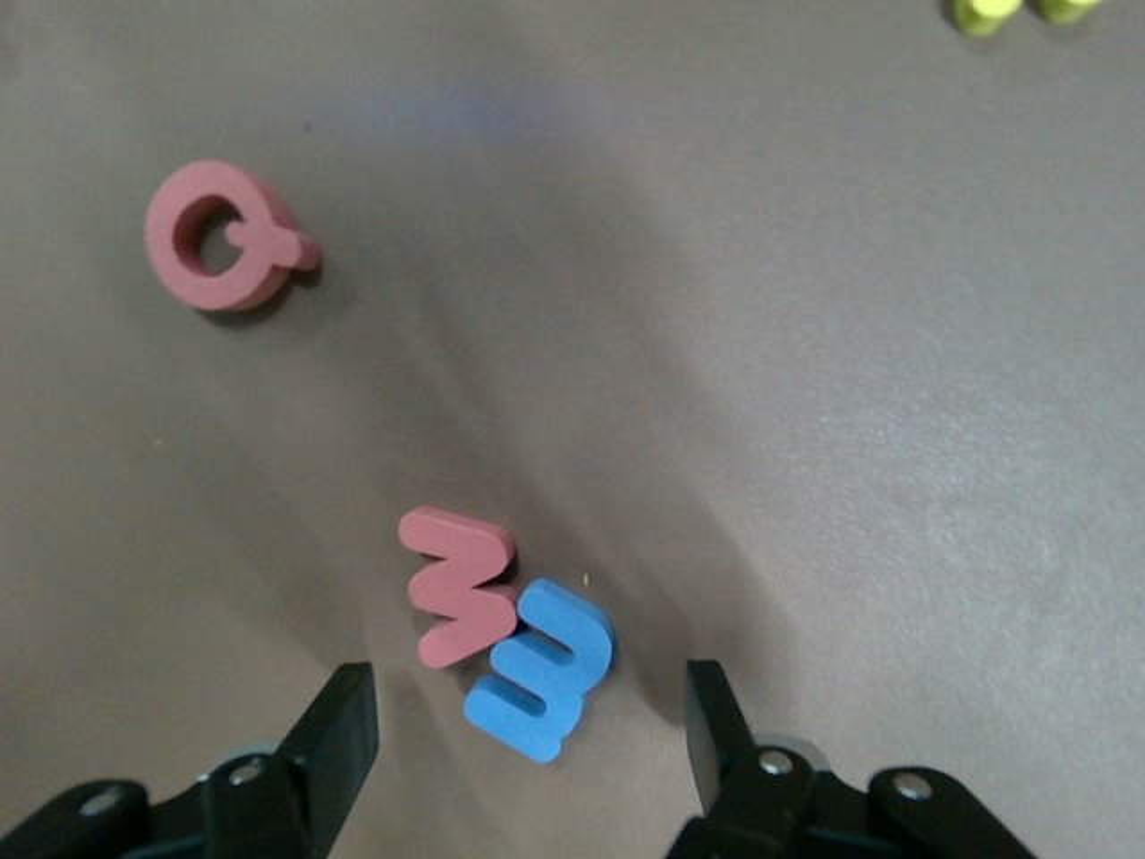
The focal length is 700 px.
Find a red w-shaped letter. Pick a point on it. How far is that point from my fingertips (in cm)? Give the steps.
Where the fingertips would meet: at (531, 684), depth ≈ 16.4 cm
Red w-shaped letter: at (474, 550), depth ≈ 15.3 cm
Forward = object depth − fingertip depth = 15.3 − 16.4 = -1.1 cm
Right of the fingertips ≈ -1.2 cm
Down from the fingertips ≈ -3.4 cm
Straight-line distance = √(forward² + right² + down²) = √((-1.1)² + (-1.2)² + (-3.4)²) = 3.8 cm
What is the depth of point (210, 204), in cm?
15.9
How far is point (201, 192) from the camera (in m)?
0.15
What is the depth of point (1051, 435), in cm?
13.9
